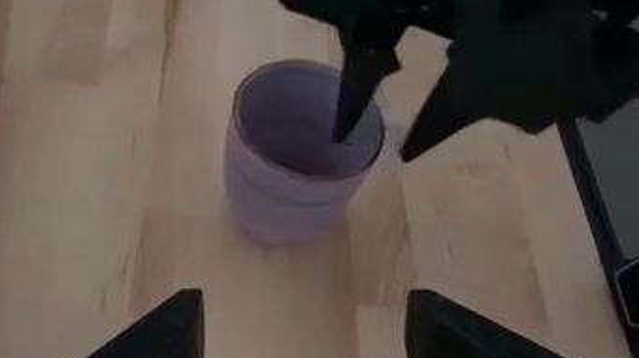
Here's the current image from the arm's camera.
* **forward gripper travel left to the purple mug @ (289, 98):** 28.1 cm
